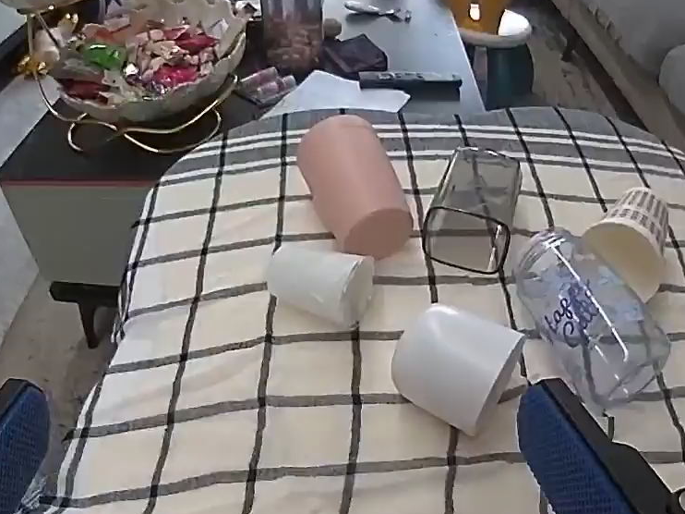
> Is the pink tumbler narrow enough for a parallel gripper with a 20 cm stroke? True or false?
True
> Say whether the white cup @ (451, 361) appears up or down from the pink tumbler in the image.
down
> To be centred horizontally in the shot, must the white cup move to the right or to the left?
left
